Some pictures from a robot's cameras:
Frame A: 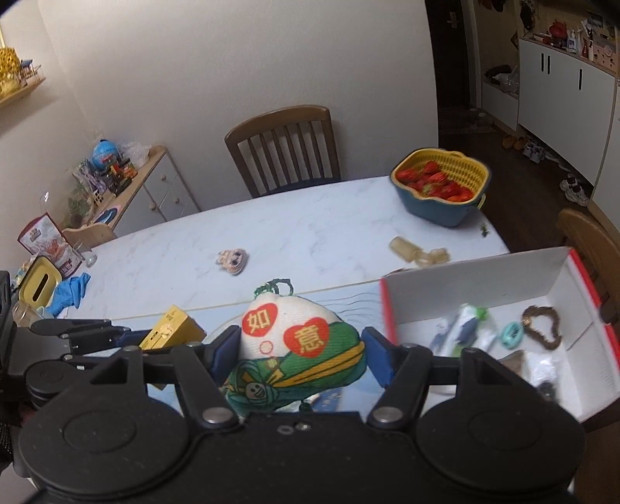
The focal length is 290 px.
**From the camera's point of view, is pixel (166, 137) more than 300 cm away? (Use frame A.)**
No

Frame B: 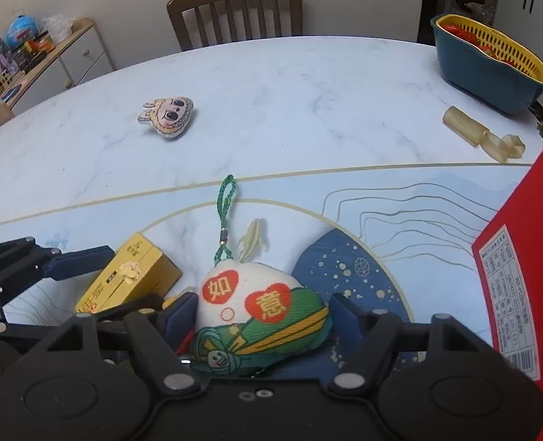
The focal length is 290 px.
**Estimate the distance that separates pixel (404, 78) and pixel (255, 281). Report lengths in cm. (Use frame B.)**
33.0 cm

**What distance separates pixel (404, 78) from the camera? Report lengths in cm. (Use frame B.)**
31.2 cm

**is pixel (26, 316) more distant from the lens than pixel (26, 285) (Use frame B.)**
Yes

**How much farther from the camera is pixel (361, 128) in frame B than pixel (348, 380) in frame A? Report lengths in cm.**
13.5 cm

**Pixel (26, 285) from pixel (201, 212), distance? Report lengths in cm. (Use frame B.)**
14.6 cm

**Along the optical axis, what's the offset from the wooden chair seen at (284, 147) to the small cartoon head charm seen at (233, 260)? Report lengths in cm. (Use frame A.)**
-69.4 cm

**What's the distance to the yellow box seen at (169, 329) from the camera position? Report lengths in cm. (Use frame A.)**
22.0 cm

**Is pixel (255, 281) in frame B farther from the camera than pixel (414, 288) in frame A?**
No

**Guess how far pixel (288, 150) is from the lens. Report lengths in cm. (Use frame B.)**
25.3 cm

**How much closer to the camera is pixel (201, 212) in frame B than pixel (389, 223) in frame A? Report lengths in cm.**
30.7 cm

